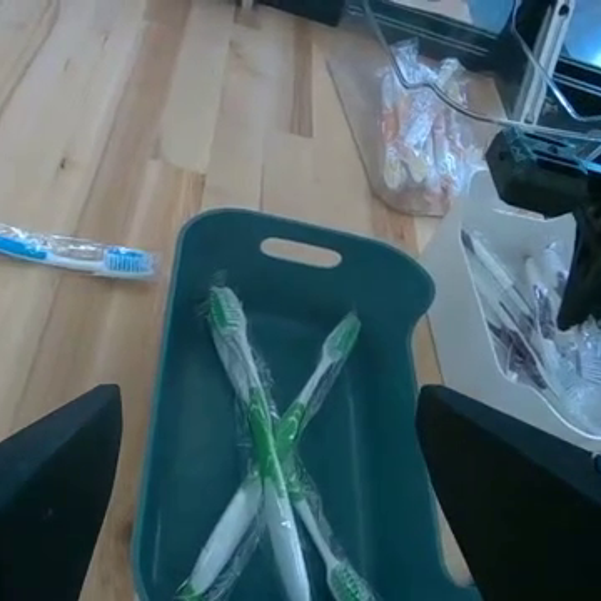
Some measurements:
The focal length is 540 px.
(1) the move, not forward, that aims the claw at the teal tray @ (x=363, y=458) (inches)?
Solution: Right 2.6 in; down 5.2 in
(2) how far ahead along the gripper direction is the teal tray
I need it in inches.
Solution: 6.5 in
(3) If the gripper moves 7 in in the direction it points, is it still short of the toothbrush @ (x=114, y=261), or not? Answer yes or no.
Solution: Yes
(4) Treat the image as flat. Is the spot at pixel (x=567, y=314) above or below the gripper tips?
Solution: Above
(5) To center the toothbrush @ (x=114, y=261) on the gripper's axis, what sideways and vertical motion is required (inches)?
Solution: Left 3.3 in; down 1.3 in
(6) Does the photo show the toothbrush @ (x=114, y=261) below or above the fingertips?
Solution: Above
